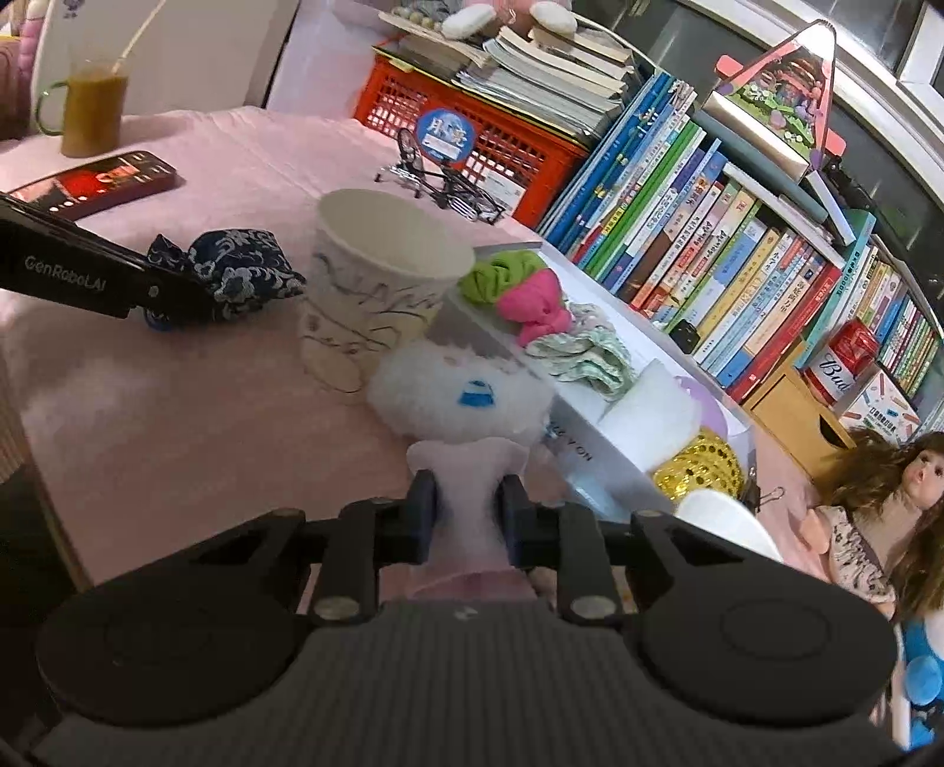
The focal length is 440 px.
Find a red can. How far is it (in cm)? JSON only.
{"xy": [831, 371], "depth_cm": 40.3}
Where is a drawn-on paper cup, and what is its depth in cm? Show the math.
Pixel: (371, 235)
Edge pixels: (303, 360), (416, 205)
Size in pixels = sqrt((416 - 303)^2 + (360 - 205)^2) = 192 px
Real size ≈ 9.5 cm
Distance from the camera = focal length * real size / size in pixels = 440 * 9.5 / 192 = 21.8 cm
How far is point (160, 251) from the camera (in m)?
0.167
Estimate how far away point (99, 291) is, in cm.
9.7
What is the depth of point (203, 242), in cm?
19.2
